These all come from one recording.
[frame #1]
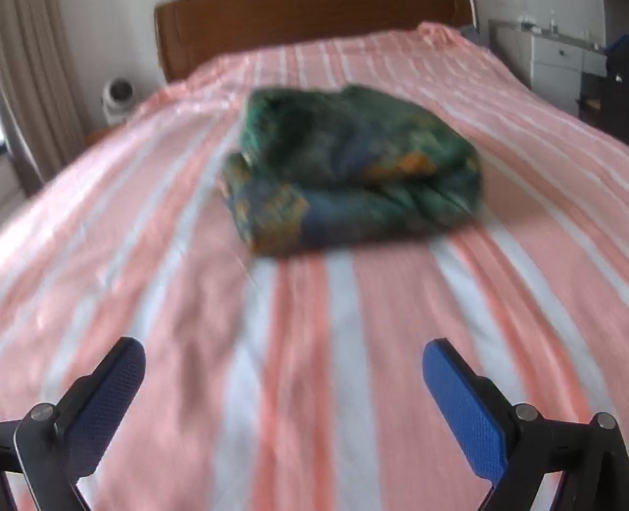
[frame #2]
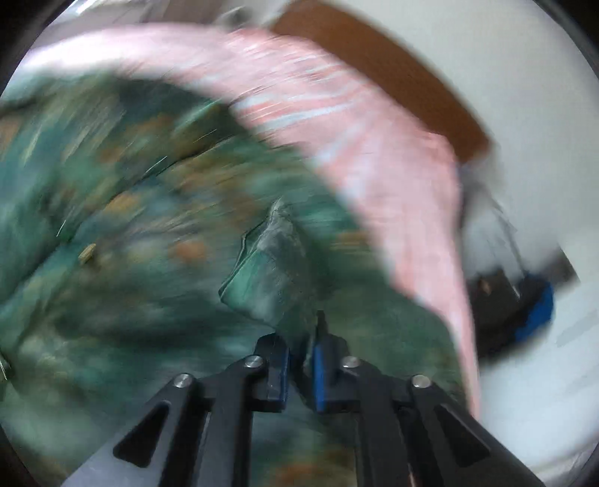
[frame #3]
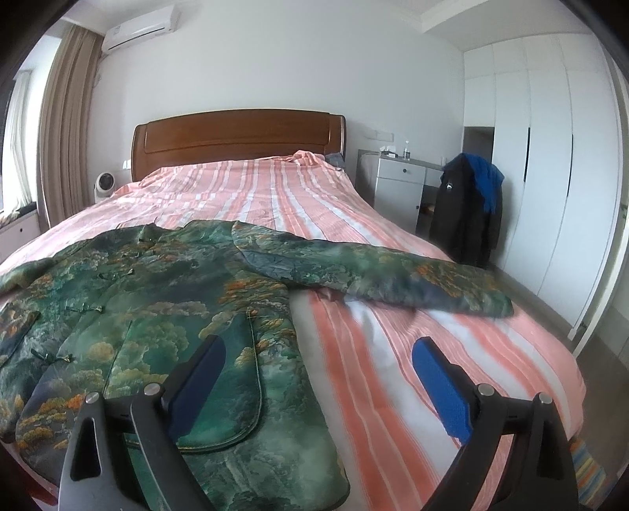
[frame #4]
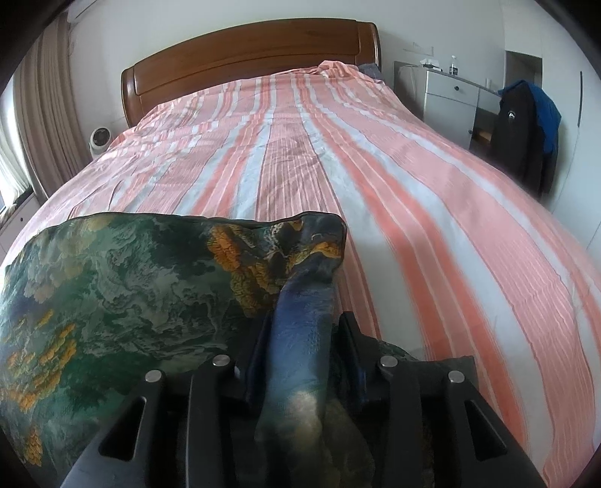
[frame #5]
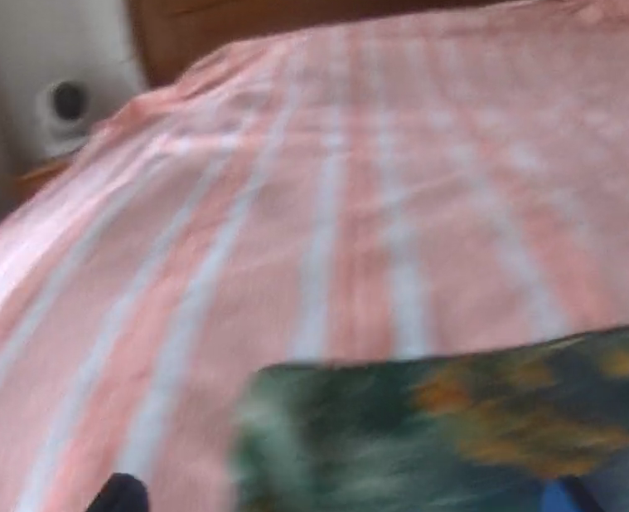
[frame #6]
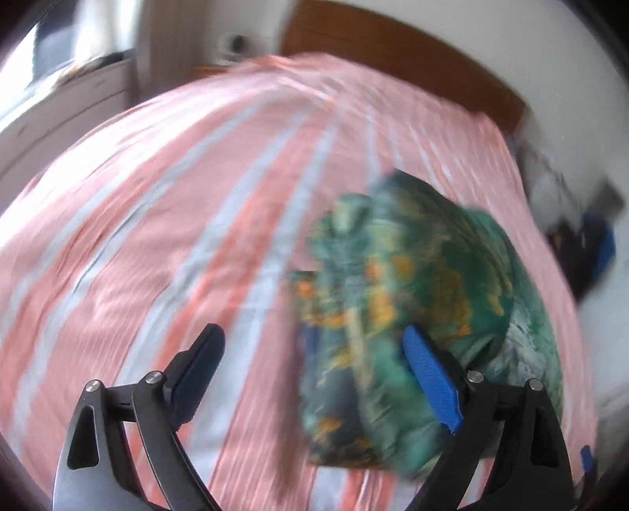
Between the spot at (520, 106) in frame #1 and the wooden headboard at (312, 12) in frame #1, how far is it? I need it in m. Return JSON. {"answer_m": 1.21}
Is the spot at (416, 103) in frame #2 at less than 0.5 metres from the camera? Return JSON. {"answer": false}
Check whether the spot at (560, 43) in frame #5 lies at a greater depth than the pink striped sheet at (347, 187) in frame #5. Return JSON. {"answer": true}
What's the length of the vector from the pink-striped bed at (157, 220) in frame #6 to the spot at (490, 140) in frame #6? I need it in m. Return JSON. {"answer_m": 1.84}
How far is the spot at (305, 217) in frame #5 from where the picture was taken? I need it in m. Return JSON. {"answer_m": 0.59}
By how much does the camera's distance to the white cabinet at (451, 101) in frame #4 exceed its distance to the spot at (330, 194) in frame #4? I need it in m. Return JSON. {"answer_m": 0.75}
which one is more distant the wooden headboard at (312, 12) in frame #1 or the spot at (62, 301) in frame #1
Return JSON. {"answer": "wooden headboard at (312, 12) in frame #1"}
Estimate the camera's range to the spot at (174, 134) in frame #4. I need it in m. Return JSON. {"answer_m": 0.59}
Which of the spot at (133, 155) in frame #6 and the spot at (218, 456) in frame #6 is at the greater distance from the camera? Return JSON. {"answer": "spot at (133, 155) in frame #6"}
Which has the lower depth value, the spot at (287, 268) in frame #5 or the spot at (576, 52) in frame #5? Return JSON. {"answer": "spot at (287, 268) in frame #5"}
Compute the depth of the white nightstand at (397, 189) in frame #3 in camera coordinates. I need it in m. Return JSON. {"answer_m": 1.74}
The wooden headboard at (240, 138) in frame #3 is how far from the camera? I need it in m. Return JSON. {"answer_m": 1.63}
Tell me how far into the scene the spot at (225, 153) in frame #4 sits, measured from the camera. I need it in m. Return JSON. {"answer_m": 0.34}
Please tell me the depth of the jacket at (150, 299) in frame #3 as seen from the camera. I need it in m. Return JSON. {"answer_m": 0.25}
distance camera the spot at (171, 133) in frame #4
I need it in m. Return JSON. {"answer_m": 0.62}
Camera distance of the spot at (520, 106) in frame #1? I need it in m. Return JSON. {"answer_m": 0.78}
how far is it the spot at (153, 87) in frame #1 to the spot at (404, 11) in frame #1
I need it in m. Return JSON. {"answer_m": 1.57}
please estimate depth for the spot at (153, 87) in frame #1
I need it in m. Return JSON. {"answer_m": 1.70}
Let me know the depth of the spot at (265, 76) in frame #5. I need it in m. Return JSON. {"answer_m": 1.29}
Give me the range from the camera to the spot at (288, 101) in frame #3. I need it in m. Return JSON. {"answer_m": 1.68}
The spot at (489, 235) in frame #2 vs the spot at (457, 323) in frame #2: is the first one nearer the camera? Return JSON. {"answer": false}
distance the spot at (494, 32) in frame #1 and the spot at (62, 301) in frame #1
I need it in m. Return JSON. {"answer_m": 2.41}
